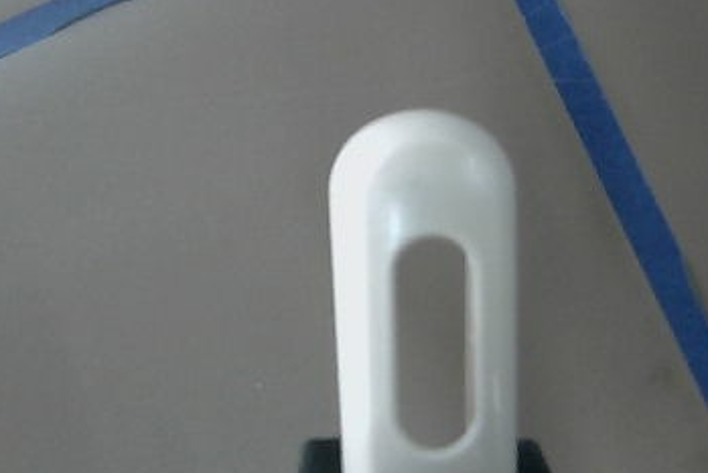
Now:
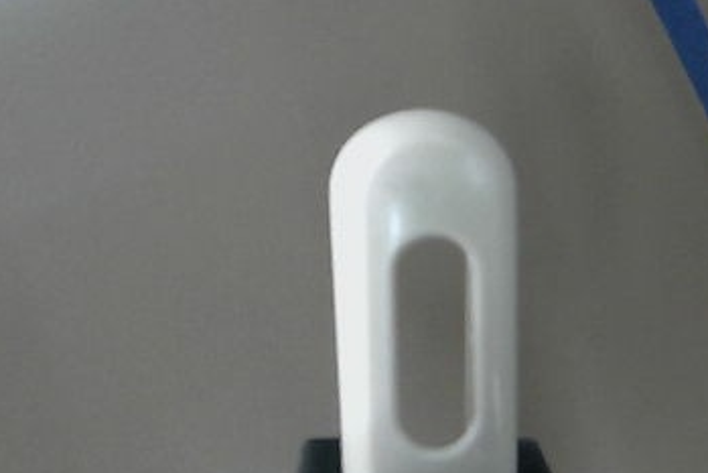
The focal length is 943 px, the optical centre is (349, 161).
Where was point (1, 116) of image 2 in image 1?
out of view
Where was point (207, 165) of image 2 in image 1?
[120, 274]
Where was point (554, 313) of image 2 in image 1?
hidden
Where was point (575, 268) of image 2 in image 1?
hidden
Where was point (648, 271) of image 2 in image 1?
[561, 391]
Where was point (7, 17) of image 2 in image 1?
out of view
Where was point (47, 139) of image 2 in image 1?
out of view
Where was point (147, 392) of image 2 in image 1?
out of view
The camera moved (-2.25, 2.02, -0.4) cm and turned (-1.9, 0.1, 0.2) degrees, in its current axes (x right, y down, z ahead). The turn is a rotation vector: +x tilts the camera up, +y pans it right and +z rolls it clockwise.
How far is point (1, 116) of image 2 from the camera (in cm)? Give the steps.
In image 1: out of view, so can't triangulate
Depth ≈ 25.8 cm
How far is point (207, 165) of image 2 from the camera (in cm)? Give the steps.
In image 1: (120, 274)
Lens distortion: small
Corrected for the turn = (120, 274) rotated by (1.9, -0.1, -0.2) degrees = (119, 243)
Shift in x = 119 - 207 = -88 px
Pixels from centre = 119 - 349 = -230 px
Depth = (focal length · move right - pixels from centre · move ahead) / shift = (943 · (-2.25) - (-230) · (-0.4)) / (-88) = (-2121.75 - 92) / (-88) = -2213.75 / (-88) = 25.2 cm
